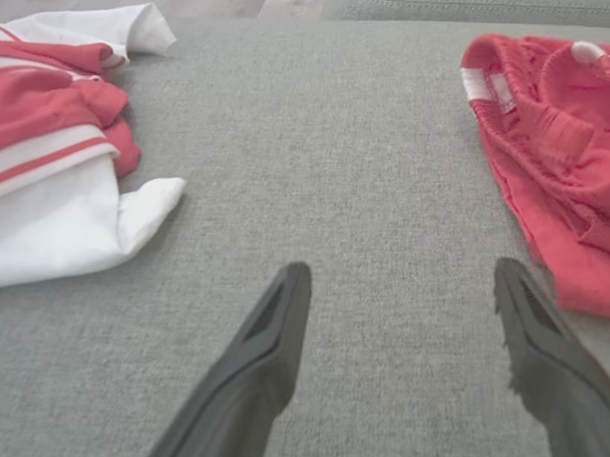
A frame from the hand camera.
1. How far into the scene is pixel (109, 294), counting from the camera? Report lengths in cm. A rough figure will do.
19 centimetres.
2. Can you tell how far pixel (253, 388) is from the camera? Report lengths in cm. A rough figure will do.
8 centimetres.
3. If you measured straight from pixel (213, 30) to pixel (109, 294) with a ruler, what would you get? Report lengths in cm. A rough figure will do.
25 centimetres.
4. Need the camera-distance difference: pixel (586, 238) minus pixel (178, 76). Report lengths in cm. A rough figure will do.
-16 centimetres.
